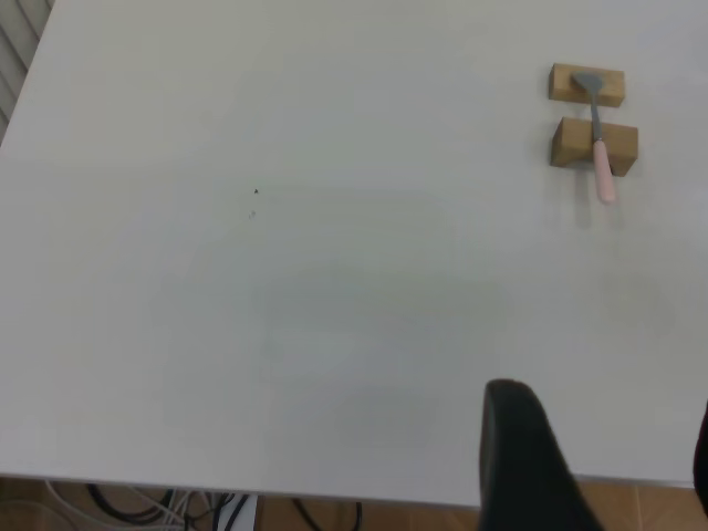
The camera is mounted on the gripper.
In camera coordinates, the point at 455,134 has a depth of 23.5 inches.
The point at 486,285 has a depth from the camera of 20.9 inches.
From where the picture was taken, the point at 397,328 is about 20.2 inches away.
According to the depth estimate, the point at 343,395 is 19.2 inches from the camera.
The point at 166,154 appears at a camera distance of 23.0 inches.
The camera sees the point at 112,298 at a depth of 20.5 inches.
